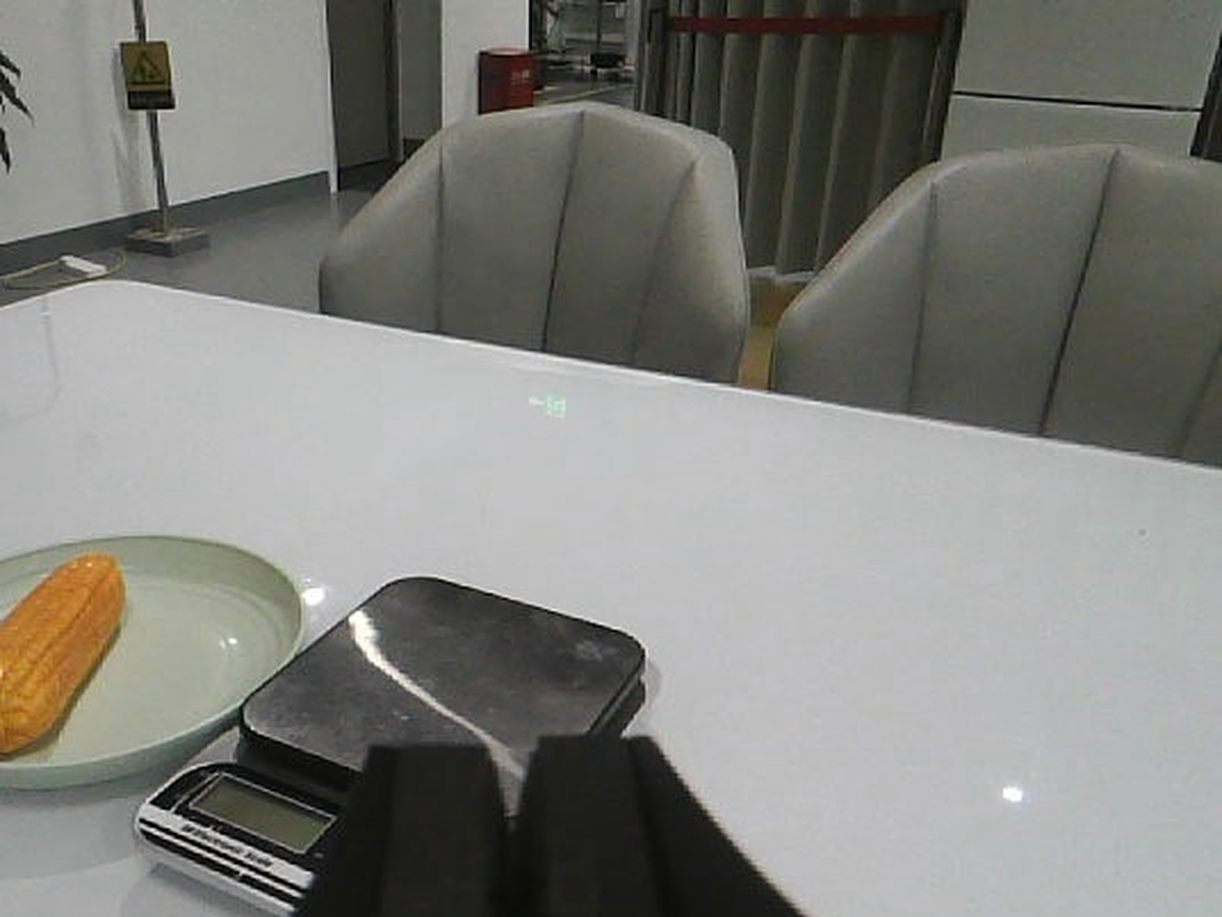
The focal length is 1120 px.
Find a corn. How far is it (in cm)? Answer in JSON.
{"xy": [14, 690], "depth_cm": 46.8}
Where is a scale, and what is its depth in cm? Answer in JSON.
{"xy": [434, 662], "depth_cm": 48.9}
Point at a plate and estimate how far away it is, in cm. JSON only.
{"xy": [210, 617], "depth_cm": 57.8}
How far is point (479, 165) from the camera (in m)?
1.26
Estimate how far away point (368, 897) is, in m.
0.09
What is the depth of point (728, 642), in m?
0.58
